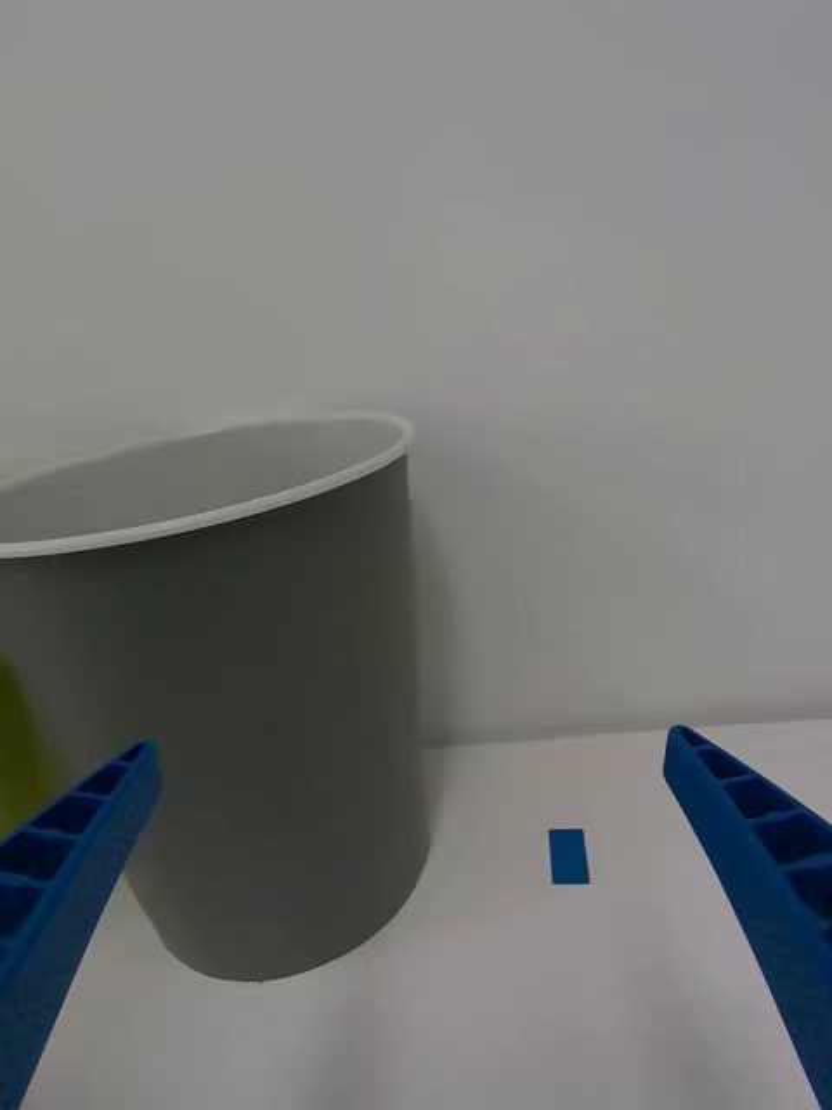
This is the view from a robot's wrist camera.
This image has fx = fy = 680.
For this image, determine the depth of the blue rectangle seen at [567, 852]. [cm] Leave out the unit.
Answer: 36.0
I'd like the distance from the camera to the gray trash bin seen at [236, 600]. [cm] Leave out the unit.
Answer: 23.2
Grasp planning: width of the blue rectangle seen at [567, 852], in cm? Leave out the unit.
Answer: 1.8
